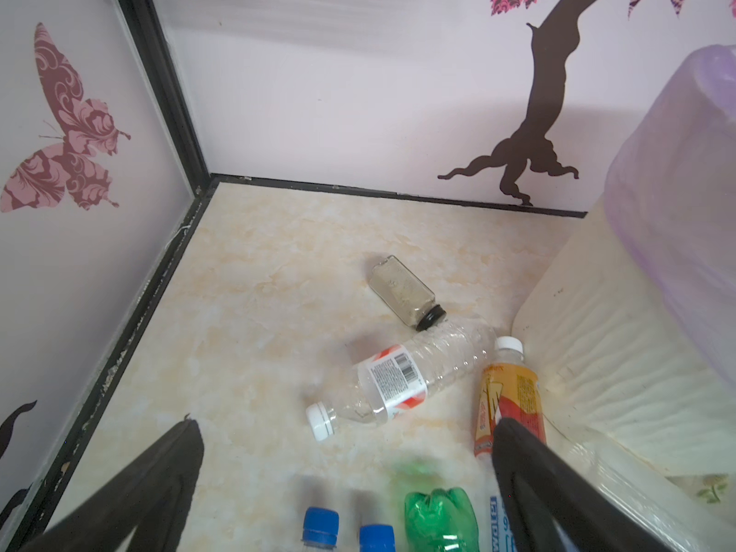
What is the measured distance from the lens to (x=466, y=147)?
21.61 inches

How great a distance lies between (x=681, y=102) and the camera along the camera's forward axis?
0.208 metres

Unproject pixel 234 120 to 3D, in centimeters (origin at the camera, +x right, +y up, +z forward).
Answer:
(-22.6, 24.6, 49.6)

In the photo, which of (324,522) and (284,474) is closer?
(324,522)

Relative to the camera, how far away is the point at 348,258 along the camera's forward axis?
47.4cm

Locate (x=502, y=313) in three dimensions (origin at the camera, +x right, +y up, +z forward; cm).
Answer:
(18.6, -4.8, 45.4)

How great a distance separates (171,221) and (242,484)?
1.319 ft

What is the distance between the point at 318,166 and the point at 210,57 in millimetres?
224

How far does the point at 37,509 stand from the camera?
11.38 inches

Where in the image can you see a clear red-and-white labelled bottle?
(394, 382)

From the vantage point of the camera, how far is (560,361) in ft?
1.092

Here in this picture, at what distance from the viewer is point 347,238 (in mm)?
496

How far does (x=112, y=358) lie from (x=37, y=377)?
0.082 meters

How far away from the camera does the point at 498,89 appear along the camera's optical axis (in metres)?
0.481

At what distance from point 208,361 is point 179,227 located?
272 mm

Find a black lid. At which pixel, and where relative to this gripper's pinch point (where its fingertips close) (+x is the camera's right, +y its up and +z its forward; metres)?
(431, 319), offset (0.084, -0.001, 0.293)

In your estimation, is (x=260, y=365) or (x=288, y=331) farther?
(x=288, y=331)

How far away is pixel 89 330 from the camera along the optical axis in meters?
0.357

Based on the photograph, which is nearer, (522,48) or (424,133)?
(522,48)
